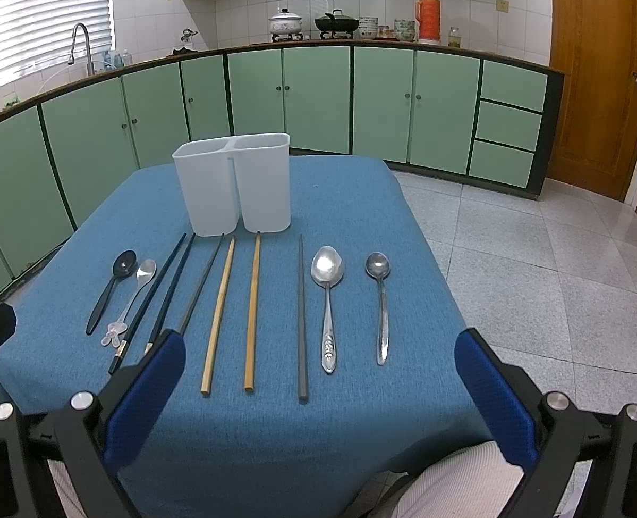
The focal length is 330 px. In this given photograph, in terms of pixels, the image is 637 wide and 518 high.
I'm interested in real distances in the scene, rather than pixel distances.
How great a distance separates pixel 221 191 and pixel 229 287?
0.425ft

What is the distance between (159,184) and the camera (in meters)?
0.592

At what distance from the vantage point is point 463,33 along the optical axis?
1.611 metres

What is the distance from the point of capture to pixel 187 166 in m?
0.371

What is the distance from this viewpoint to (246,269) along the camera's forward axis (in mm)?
377

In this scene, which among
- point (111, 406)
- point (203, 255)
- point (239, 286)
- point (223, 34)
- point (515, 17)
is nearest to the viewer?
point (111, 406)

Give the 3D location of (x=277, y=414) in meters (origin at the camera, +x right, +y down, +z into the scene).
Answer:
(-0.033, 0.122, 0.236)

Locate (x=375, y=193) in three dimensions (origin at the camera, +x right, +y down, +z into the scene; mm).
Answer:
(96, -108, 531)

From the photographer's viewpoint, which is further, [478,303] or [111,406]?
[478,303]

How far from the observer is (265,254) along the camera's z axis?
402 mm

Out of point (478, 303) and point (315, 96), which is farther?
point (315, 96)

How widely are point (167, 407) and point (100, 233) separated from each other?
0.358 m

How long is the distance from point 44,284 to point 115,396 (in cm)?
44.0

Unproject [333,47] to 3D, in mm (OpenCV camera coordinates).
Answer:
(87, -1210, 1588)

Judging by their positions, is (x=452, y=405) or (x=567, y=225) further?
(x=567, y=225)

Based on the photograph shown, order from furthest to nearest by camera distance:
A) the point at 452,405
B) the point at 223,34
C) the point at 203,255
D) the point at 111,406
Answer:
the point at 223,34 > the point at 203,255 > the point at 452,405 > the point at 111,406

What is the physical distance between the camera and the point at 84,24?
1235 mm

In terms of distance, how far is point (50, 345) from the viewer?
0.266 m

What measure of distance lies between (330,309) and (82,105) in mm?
1577

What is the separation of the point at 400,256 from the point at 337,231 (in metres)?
0.094

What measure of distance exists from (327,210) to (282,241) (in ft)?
0.326

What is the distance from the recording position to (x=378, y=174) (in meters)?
0.594

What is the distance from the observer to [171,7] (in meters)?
1.764
